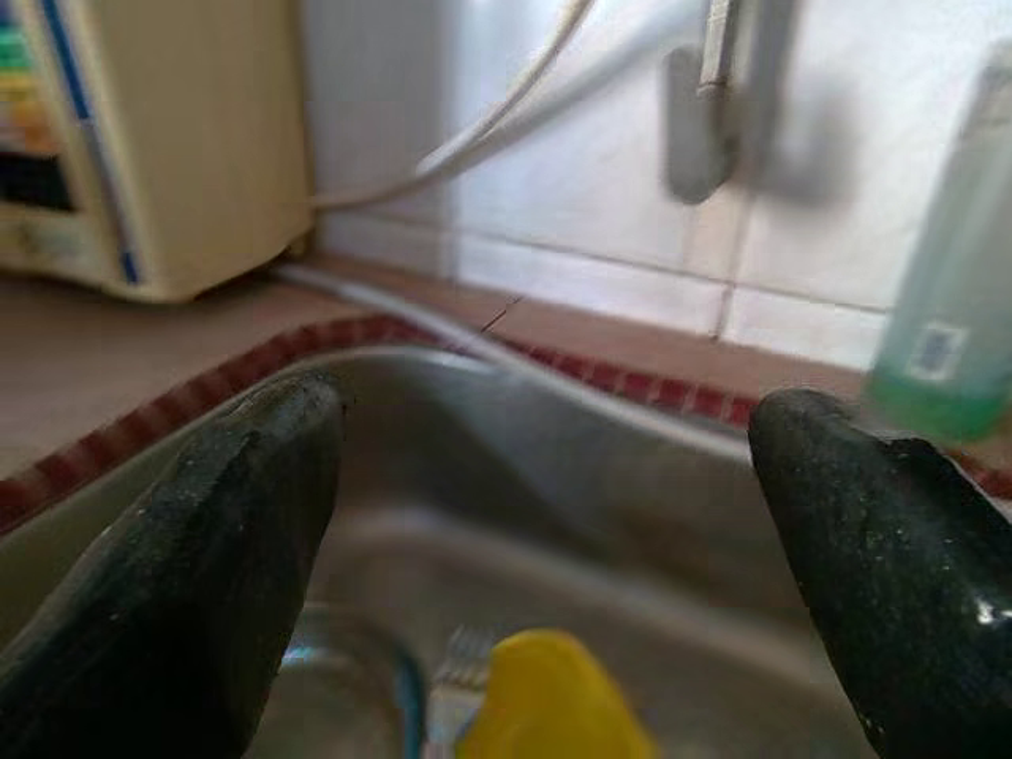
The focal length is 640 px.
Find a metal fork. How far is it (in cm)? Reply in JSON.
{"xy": [454, 699], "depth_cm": 31.4}
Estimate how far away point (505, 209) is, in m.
0.429
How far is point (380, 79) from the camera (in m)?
0.425
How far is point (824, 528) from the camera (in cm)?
7.8
